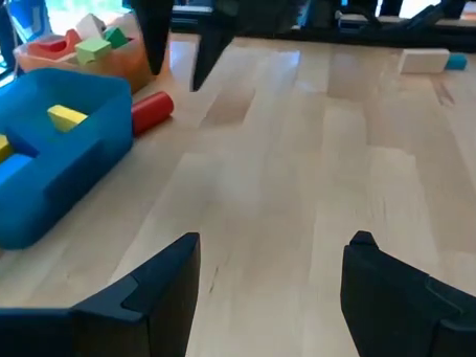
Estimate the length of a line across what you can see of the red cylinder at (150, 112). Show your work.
True span ≈ 3.1 cm
Endpoints: (143, 99), (157, 124)
Span in the image = sqrt((157 - 143)^2 + (124 - 99)^2) = 29 px
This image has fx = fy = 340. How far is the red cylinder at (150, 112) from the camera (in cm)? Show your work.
Distance = focal length * true span / span in the image = 340 * 3.1 / 29 = 36.3 cm
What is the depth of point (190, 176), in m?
0.330
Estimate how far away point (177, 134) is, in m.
0.386
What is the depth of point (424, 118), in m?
0.397
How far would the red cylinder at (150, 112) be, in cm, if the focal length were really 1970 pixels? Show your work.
Distance = focal length * true span / span in the image = 1970 * 3.1 / 29 = 210.6 cm
